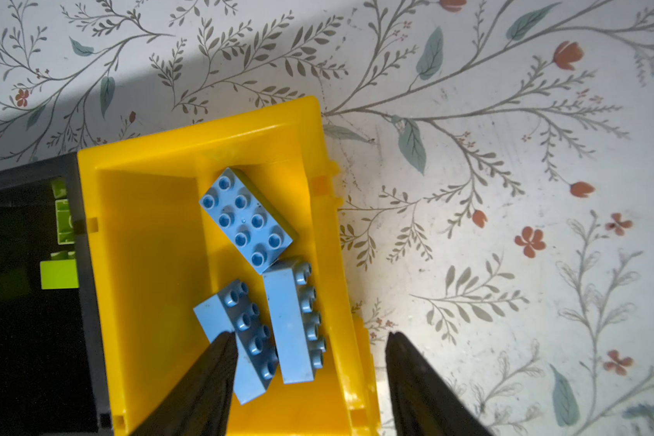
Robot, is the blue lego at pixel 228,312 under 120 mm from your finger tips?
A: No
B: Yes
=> B
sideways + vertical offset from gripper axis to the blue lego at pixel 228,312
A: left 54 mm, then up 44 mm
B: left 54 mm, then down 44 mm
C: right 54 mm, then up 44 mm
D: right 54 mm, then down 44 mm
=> B
